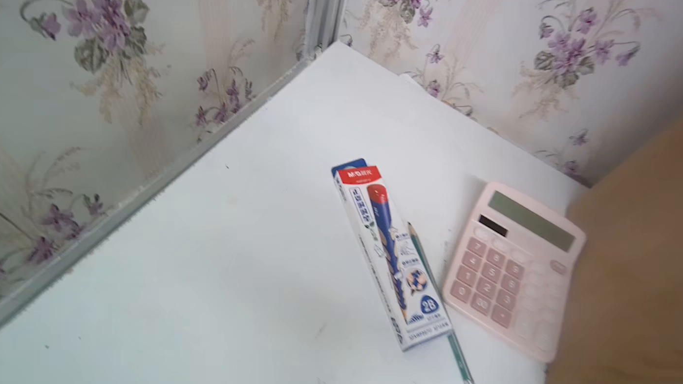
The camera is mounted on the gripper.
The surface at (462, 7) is 3.8 inches above the table.
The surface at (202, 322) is 0.0 inches above the table.
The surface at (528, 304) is 0.7 inches above the table.
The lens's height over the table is 10.9 inches.
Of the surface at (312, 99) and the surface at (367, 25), the surface at (367, 25) is higher.
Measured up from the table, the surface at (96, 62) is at 3.1 inches.
